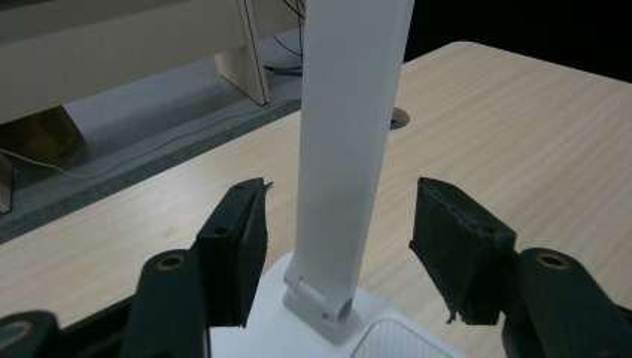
[INFO] farthest of the spot at (286,233) and the spot at (143,88): the spot at (143,88)
[INFO] the spot at (285,190) observed depth: 1 ft
[INFO] farther from viewpoint the spot at (543,149) vs the spot at (233,99): the spot at (233,99)
[INFO] the spot at (100,114) observed depth: 6 ft
